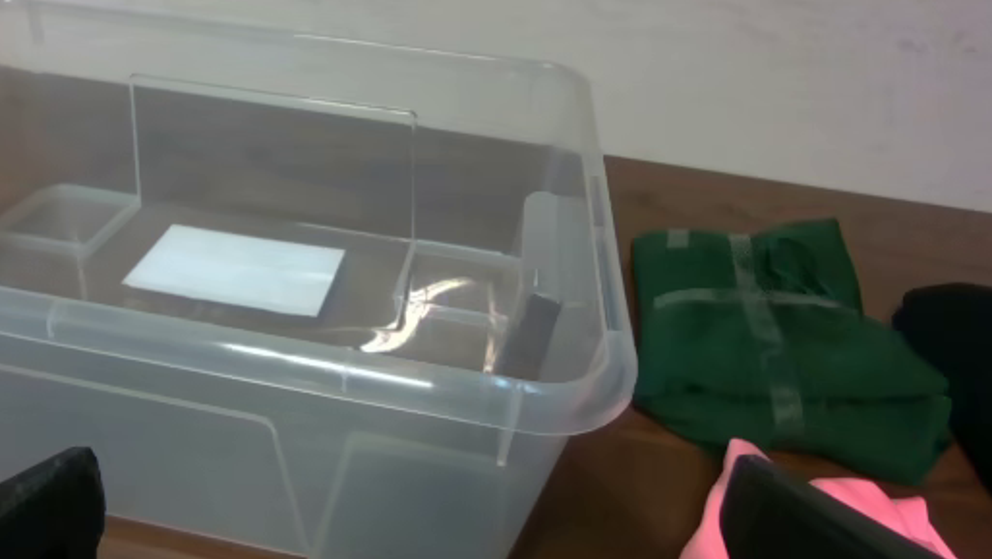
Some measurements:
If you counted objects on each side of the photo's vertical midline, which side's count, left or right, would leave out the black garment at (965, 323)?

left

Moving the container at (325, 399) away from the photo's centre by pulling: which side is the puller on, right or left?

left

